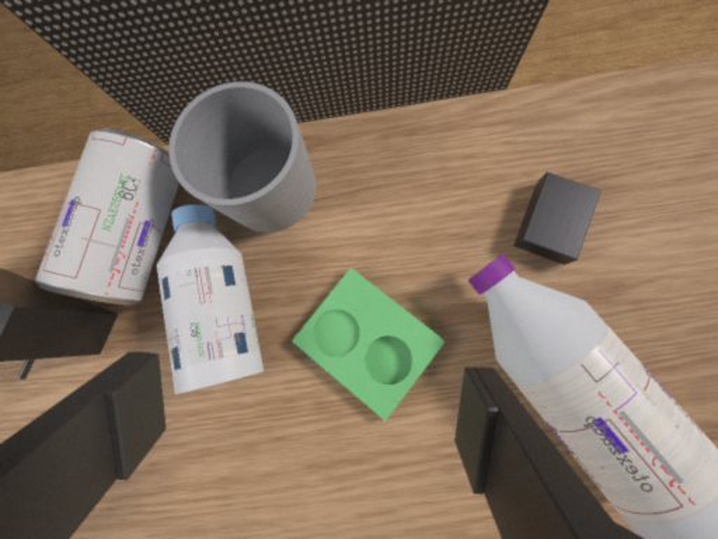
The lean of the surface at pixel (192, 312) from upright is 85°.
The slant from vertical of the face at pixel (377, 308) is 90°.
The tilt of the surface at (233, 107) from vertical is 3°.
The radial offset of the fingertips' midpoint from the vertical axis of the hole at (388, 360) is 2.1 centimeters.
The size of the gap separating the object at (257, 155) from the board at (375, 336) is 6.1 centimeters.
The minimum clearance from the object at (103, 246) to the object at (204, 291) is 1.1 centimeters.
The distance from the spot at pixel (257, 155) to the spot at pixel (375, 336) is 18.5 centimeters.
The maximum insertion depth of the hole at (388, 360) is 1.1 centimeters.
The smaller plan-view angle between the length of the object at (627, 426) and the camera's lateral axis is 53°.
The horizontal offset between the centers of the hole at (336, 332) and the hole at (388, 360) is 4.4 centimeters.
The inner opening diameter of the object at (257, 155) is 7.9 centimeters.
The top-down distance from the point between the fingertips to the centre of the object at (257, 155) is 16.1 centimeters.
